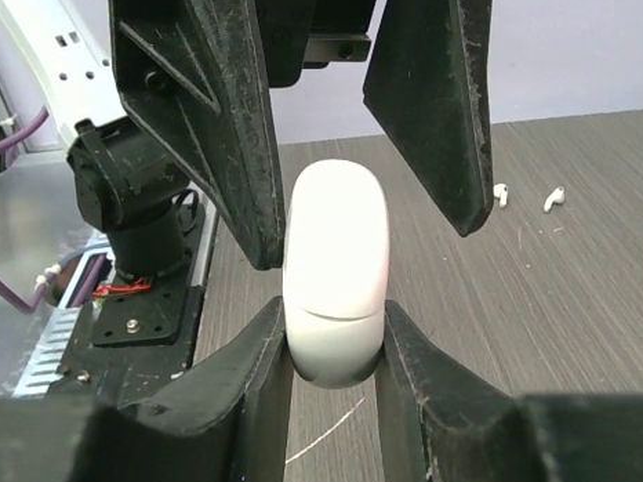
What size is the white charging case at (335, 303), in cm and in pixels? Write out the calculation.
Real size ≈ 4.7 cm
Endpoints: (335, 160), (335, 387)
Size in pixels = 387 − 160 = 227 px
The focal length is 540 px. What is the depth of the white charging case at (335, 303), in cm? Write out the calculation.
Distance = focal length × real size ÷ size in pixels = 540 × 4.7 ÷ 227 = 11.2 cm
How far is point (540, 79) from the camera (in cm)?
74.0
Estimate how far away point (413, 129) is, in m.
0.17
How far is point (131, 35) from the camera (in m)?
0.14
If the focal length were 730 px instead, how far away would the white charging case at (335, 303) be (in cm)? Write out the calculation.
Distance = focal length × real size ÷ size in pixels = 730 × 4.7 ÷ 227 = 15.1 cm
